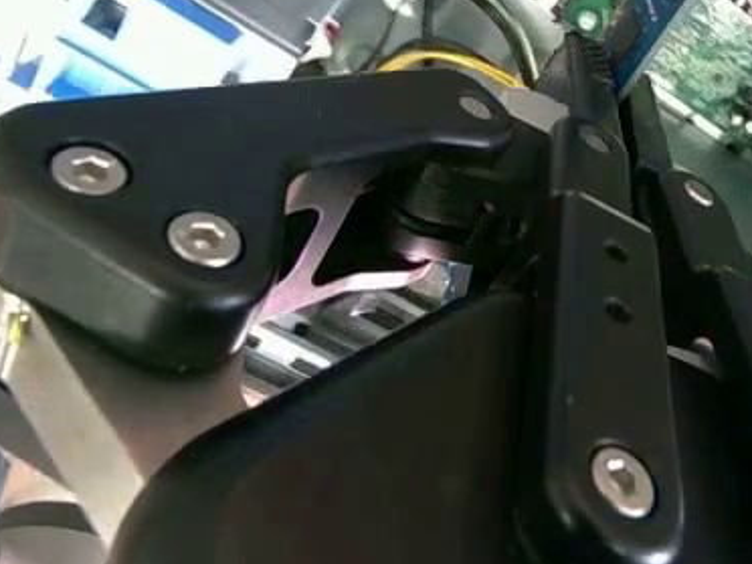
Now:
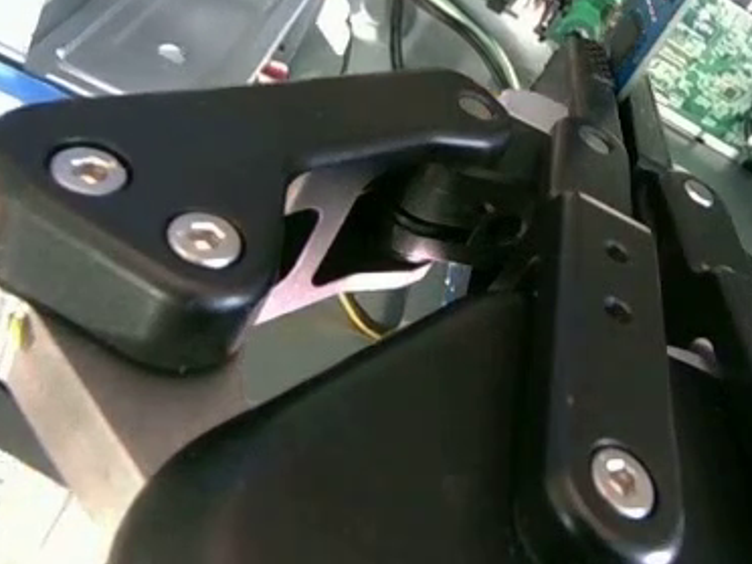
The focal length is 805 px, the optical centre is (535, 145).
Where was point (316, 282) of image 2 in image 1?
on the gripper
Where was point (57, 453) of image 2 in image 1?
on the gripper
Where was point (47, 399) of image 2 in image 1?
on the gripper
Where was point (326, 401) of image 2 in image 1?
on the gripper
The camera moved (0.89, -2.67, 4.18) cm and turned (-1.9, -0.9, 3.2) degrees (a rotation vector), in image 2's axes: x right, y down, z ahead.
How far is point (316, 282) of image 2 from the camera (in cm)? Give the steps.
In image 1: it moves with the camera, so can't triangulate
Estimated depth: about 10.3 cm
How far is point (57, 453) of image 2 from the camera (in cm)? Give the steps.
In image 1: it moves with the camera, so can't triangulate
Estimated depth: about 7.2 cm
